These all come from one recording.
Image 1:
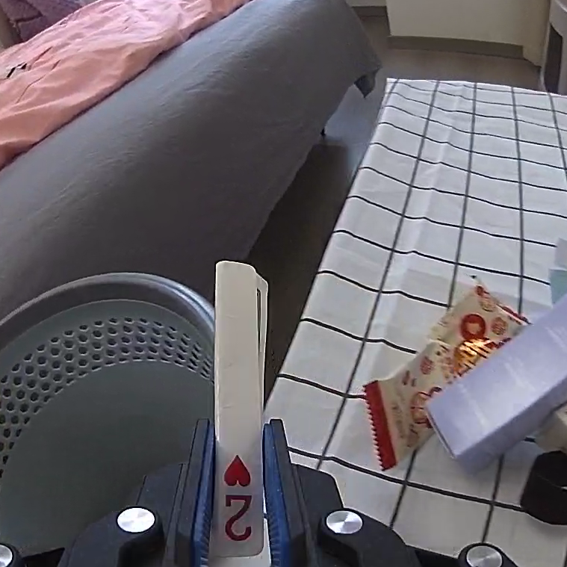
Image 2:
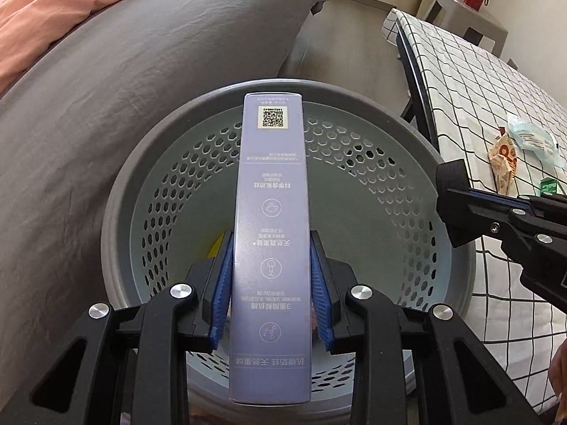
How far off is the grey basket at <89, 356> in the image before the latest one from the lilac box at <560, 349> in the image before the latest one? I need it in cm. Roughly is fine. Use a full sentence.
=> The segment joining the lilac box at <560, 349> in the image before the latest one and the grey basket at <89, 356> in the image before the latest one has a length of 35 cm.
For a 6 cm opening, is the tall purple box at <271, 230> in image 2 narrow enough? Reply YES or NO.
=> YES
